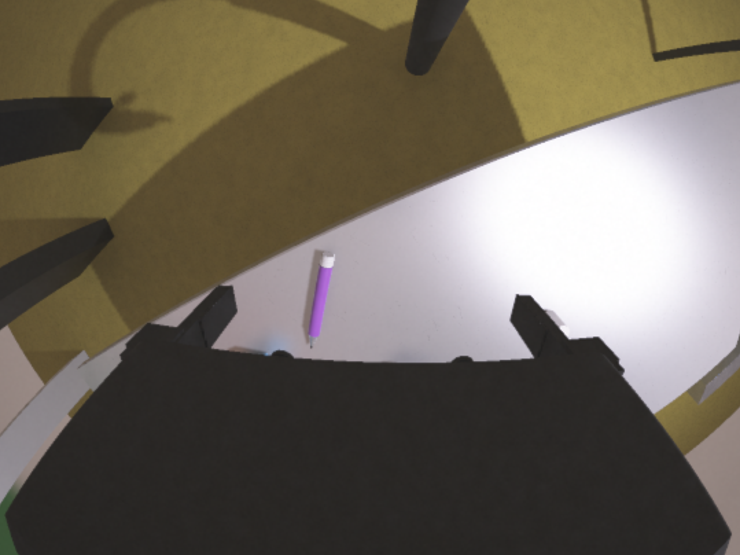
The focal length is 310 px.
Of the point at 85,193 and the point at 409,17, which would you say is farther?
the point at 85,193

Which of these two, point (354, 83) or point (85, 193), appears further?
point (85, 193)

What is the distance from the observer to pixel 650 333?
318 mm

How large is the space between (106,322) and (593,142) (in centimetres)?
228.5

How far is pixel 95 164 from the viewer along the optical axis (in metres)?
1.018

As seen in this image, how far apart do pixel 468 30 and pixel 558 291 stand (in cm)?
100.0

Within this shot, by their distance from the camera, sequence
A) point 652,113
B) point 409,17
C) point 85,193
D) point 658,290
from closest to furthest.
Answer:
point 652,113
point 658,290
point 409,17
point 85,193

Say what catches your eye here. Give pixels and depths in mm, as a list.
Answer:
- marker [320,296]: 300 mm

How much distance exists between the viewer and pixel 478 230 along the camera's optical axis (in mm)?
277

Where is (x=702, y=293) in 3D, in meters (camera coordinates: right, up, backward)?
(0.545, -0.034, -0.285)

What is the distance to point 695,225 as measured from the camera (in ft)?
0.806

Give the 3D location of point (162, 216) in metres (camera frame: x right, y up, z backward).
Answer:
(-0.922, 0.261, -1.119)

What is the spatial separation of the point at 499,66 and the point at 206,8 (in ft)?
3.798

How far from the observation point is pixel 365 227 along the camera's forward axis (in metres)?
0.283

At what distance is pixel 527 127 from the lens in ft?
2.956

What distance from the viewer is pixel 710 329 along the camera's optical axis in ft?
1.026

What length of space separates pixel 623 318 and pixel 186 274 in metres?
1.502

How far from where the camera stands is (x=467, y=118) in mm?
913
